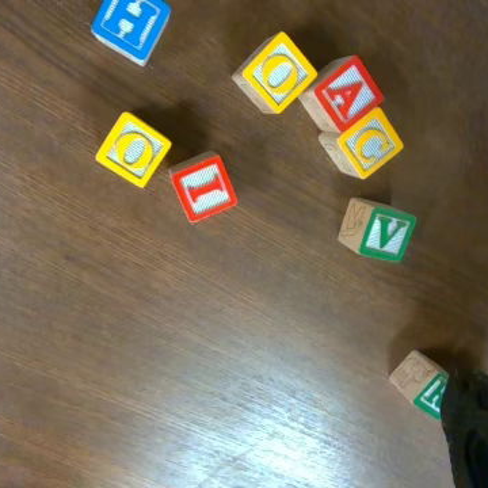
Question: Seen from the wrist camera, is moving the green-faced cube at (377, 229) toward the blue cube at (130, 22) a move to the right or to the left?
Answer: left

Question: Down or up in the image: which way moves the gripper toward the blue cube at (130, 22)?
Answer: up

Question: Image-space vertical direction of the green-faced cube at (377, 229) relative to the blue cube at (130, 22): up or down?
Answer: down

Question: Say the robot moves its gripper 10 centimeters forward in the direction it's pointing. Would the fingertips end up past where they'd be level with the blue cube at (130, 22)? (Y/N)
Answer: N

